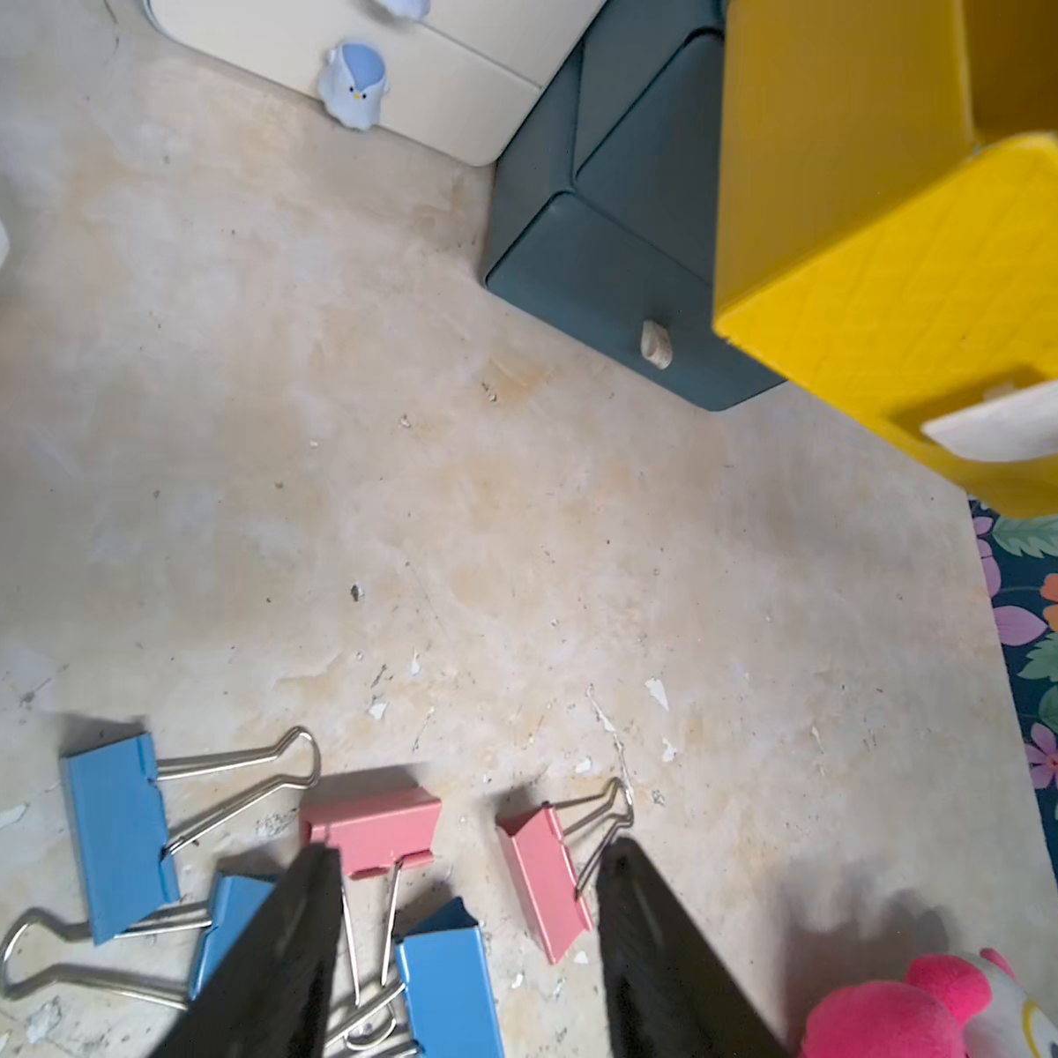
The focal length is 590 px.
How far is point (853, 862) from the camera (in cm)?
37.6
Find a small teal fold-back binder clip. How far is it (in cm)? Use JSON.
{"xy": [115, 777], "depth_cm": 18.7}
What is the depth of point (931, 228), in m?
0.120
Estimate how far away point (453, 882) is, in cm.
24.5
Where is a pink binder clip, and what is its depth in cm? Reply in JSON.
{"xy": [533, 835], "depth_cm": 25.1}
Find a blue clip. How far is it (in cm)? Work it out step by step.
Position in the image: (445, 972)
Endpoints: (406, 992), (489, 976)
Size in the image = sqrt((489 - 406)**2 + (992 - 976)**2) = 85 px
Actual size ~ 3.1 cm
Distance from the camera = focal length * actual size / size in the image = 590 * 3.1 / 85 = 21.5 cm
